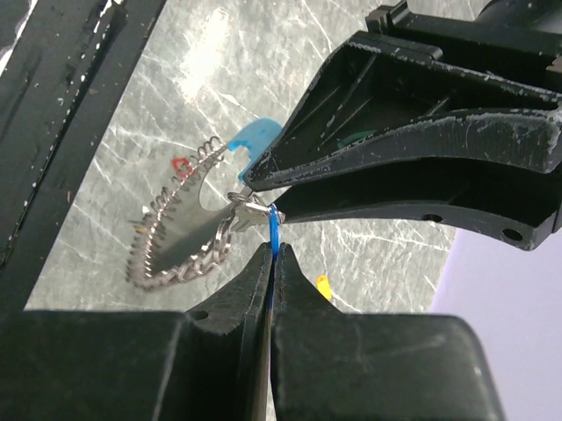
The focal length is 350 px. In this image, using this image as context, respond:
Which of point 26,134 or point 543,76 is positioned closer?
point 543,76

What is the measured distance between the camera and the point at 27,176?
1.141 ft

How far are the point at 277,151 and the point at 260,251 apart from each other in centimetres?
5.4

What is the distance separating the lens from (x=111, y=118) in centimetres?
38.7

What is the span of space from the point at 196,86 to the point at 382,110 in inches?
13.38

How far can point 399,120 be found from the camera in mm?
139

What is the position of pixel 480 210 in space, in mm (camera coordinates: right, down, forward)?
(78, 1, 139)

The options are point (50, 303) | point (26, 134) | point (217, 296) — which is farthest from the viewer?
point (50, 303)

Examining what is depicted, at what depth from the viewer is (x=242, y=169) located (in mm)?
475

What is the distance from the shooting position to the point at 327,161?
145 millimetres

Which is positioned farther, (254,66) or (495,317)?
(495,317)

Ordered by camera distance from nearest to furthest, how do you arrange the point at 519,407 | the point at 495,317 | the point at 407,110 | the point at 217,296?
the point at 217,296 < the point at 407,110 < the point at 519,407 < the point at 495,317

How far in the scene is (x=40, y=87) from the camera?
1.129 feet

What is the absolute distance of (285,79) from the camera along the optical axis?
0.494 m

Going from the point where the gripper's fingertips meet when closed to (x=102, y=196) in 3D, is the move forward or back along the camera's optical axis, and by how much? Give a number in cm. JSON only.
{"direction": "forward", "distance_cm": 23.8}

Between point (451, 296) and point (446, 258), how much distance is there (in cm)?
8.2

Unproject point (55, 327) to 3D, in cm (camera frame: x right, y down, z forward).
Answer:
(-2.3, 1.2, 3.4)

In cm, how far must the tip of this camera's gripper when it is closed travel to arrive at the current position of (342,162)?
4.7

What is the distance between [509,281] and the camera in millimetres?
666

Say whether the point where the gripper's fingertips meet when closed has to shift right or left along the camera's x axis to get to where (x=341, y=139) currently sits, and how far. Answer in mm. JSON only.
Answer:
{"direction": "right", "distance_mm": 29}

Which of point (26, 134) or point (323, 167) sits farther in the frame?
point (26, 134)

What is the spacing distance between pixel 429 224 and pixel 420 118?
65.5 centimetres

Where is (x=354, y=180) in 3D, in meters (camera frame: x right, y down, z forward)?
(0.033, -0.014, 0.171)

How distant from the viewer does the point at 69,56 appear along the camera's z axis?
13.93 inches

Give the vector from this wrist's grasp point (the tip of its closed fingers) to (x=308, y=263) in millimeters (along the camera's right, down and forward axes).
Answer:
(40, 70, 410)

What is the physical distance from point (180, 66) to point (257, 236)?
245 mm

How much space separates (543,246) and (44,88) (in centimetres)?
81.0
